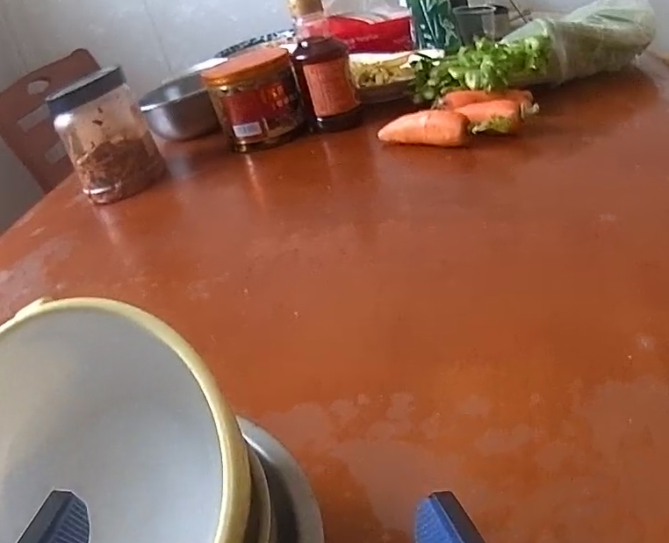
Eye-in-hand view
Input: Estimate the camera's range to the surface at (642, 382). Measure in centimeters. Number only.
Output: 23.0
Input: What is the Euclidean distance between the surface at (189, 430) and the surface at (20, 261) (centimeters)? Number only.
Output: 45.5
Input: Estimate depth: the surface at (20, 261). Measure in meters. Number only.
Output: 0.506
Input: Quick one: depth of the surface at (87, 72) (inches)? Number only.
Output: 52.9
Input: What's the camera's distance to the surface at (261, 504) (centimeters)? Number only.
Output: 14.3
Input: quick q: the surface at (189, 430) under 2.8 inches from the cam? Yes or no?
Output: no
